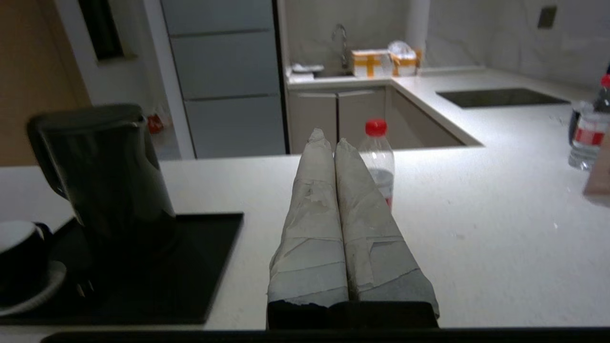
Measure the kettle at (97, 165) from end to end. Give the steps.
Actual size: about 24.9 cm
Edges: (81, 109), (129, 269)
Size in pixels = sqrt((129 - 81)^2 + (269 - 109)^2) = 167 px
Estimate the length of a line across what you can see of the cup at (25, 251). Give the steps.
Actual size: about 10.7 cm
Edges: (25, 221), (25, 299)
Size in pixels = 299 - 221 = 78 px
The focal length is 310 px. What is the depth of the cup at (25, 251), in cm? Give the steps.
Distance from the camera = focal length * actual size / size in pixels = 310 * 10.7 / 78 = 42.5 cm
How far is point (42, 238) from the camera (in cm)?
44.8
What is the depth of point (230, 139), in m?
2.04
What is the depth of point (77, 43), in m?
2.89
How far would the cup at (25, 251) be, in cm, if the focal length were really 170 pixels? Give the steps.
Distance from the camera = focal length * actual size / size in pixels = 170 * 10.7 / 78 = 23.3 cm
